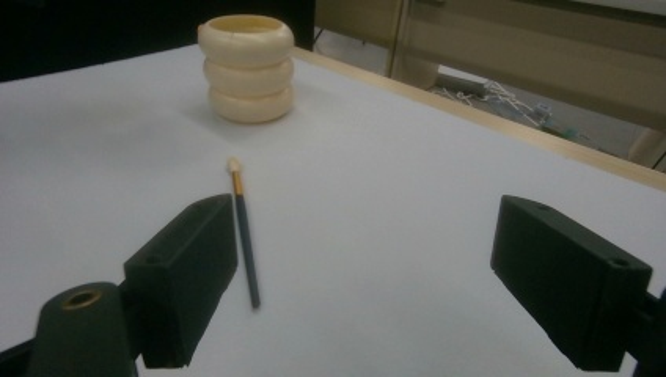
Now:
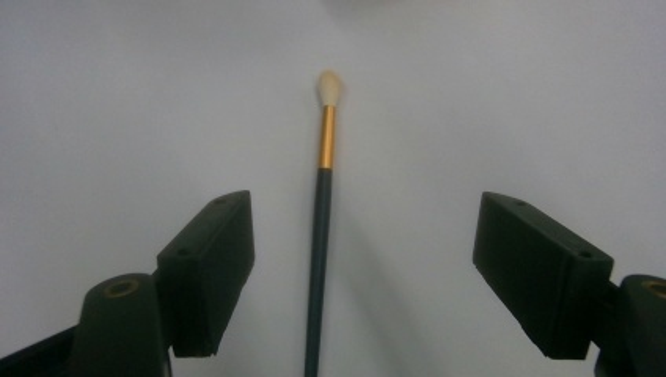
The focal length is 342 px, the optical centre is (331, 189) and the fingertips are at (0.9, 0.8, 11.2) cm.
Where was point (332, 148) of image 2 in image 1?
[241, 187]
